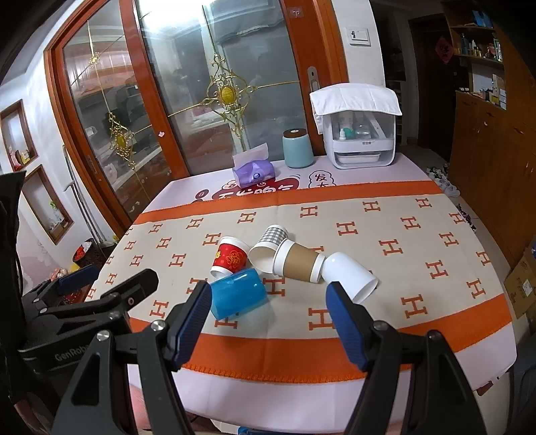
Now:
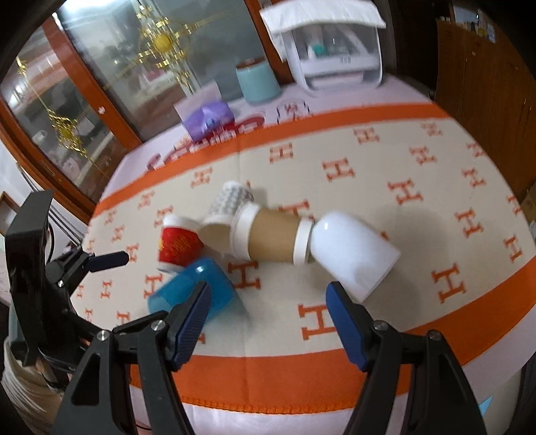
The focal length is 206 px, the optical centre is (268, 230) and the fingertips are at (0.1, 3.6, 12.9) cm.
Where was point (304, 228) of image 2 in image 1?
[319, 259]
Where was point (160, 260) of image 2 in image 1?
[215, 265]
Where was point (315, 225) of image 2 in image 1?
[326, 259]
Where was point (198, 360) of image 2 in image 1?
[228, 340]
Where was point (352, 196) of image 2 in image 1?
[353, 246]
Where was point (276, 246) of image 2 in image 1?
[301, 267]
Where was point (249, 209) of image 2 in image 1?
[287, 243]
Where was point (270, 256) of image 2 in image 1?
[295, 275]
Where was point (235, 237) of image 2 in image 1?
[275, 259]
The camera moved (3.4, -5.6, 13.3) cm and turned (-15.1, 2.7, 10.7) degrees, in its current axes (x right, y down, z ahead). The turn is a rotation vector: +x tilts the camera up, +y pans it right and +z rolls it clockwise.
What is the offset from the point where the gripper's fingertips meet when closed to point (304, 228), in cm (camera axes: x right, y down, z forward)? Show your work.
Same point in image 1: (319, 259)
Lens distortion: small
Corrected for the turn = (319, 259) rotated by (15.1, -2.7, -10.7) degrees = (308, 196)
Shift in y = 196 - 228 = -32 px
Pixels from centre = 196 - 230 = -34 px
Depth = (focal length * move down - pixels from centre * move ahead) / shift = (206 * (-5.6) - (-34) * 13.3) / (-32) = (-1153.6 - (-452.2)) / (-32) = -701.4 / (-32) = 21.9 cm
Right of the camera = (x - centre x) * depth / focal length = (304 - 268) * 21.9 / 206 = 3.8 cm
Down from the camera = (y - centre y) * depth / focal length = (228 - 230) * 21.9 / 206 = -0.2 cm
Offset = (right, down, depth) - fingertips = (3.8, -0.2, 21.9) - (0.1, 3.6, 12.9) = (3.7, -3.8, 9.0) cm
Between the fingers? no
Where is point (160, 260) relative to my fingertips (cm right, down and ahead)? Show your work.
Same point in image 1: (215, 265)
Lens distortion: too large to triangulate
Depth by eye ≈ 24.7 cm
Right of the camera ≈ -14.6 cm
Down from the camera ≈ 4.1 cm
Offset = (right, down, depth) - fingertips = (-14.6, 4.1, 24.7) - (0.1, 3.6, 12.9) = (-14.7, 0.5, 11.8) cm
Between the fingers? no
